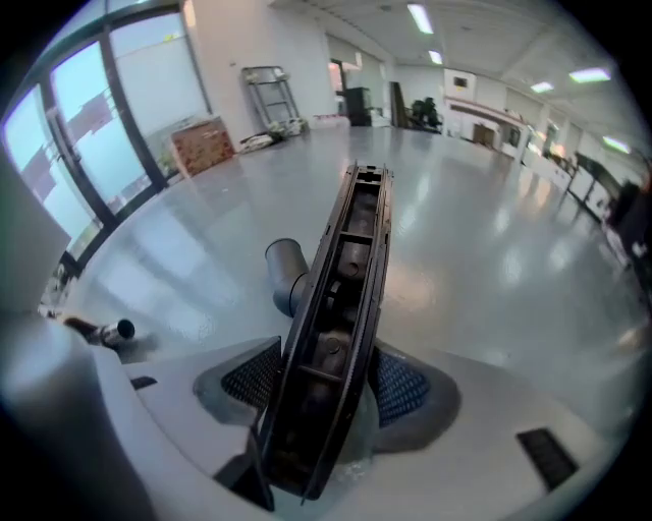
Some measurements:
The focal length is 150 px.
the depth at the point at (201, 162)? approximately 116.6 cm
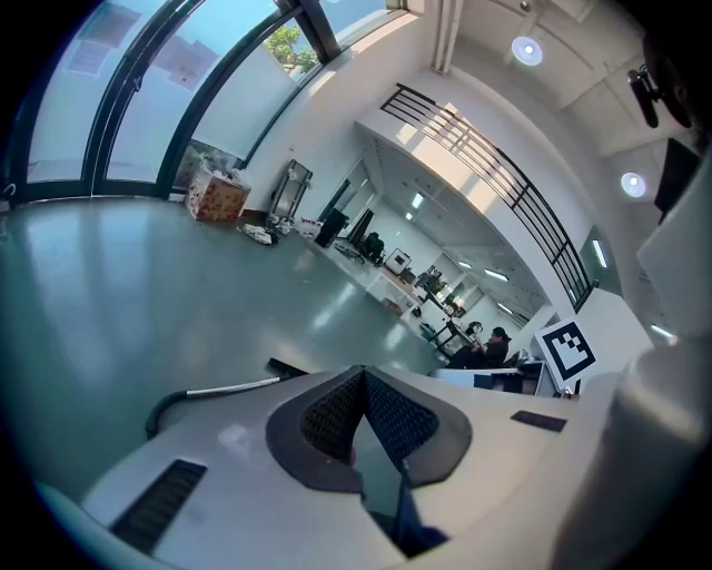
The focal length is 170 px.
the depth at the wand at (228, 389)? approximately 58.3 cm
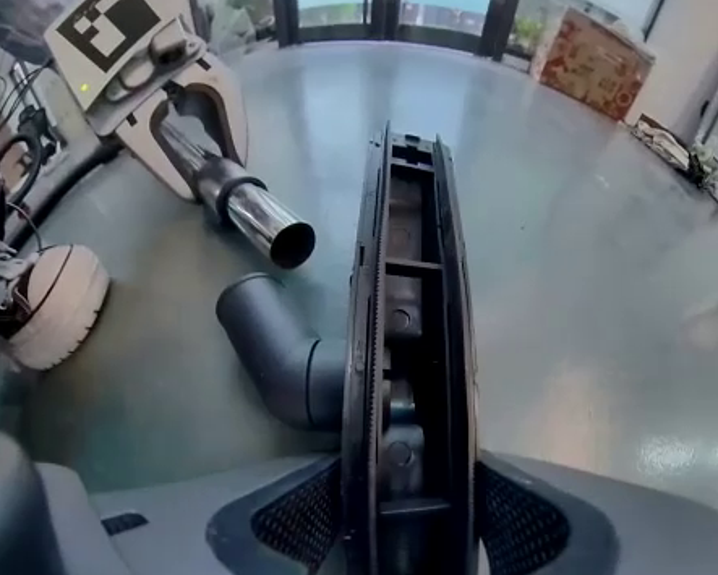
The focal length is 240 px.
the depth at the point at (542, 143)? approximately 31.9 cm
